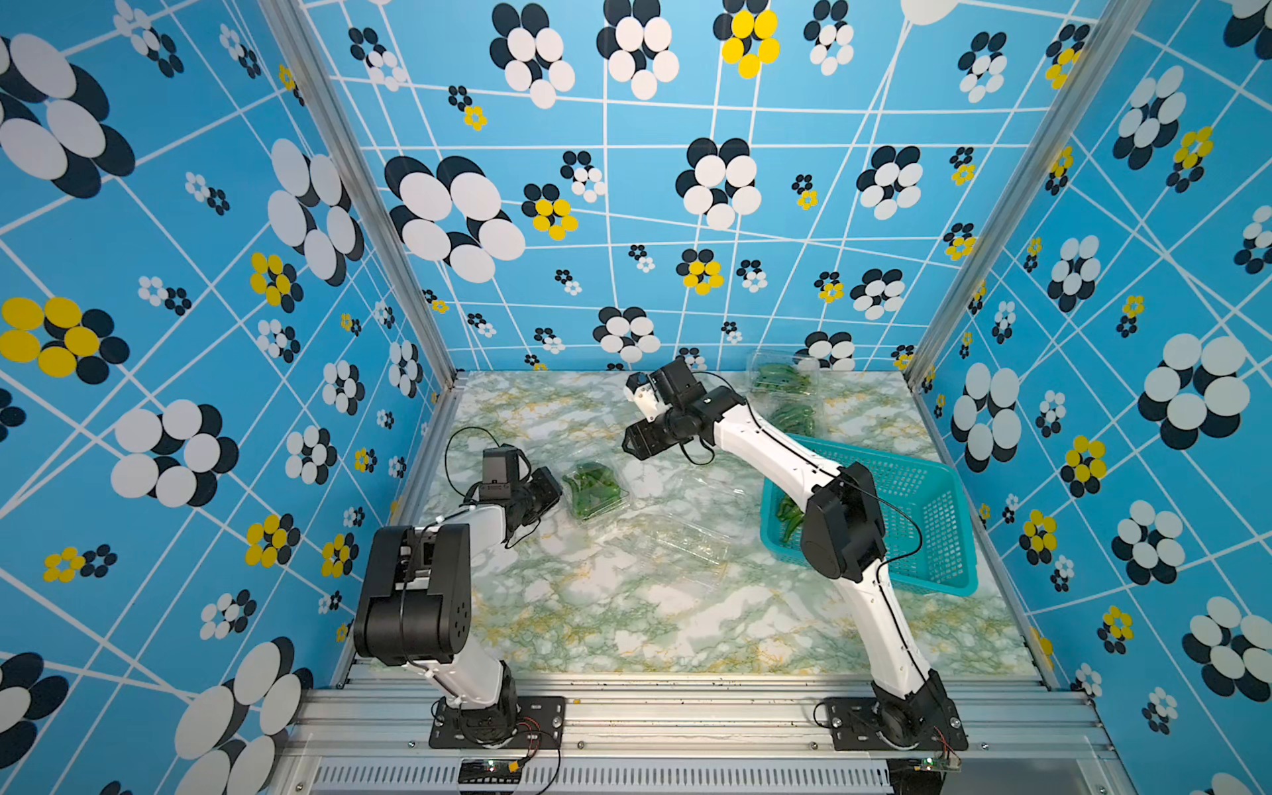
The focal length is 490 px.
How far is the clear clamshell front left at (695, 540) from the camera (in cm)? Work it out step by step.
Opposite edges: (658, 523), (732, 558)
True span ≈ 15.8 cm
Span in pixels = √((732 − 658)² + (558 − 523)²) = 82 px
Depth = focal length × true span ÷ span in pixels = 490 × 15.8 ÷ 82 = 94.4 cm
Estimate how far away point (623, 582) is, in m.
0.902
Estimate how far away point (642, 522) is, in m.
0.983
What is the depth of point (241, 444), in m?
0.652
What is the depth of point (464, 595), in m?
0.504
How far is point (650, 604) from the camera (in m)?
0.871
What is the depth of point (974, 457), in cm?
105.0
